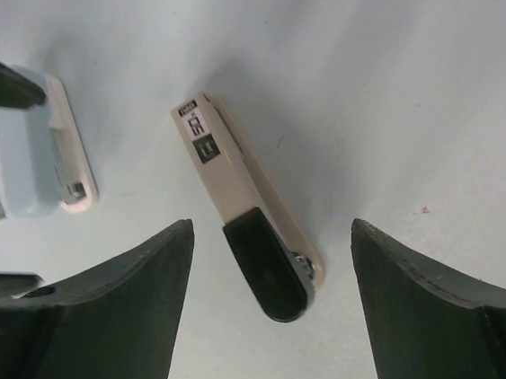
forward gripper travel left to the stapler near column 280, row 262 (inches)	0.2
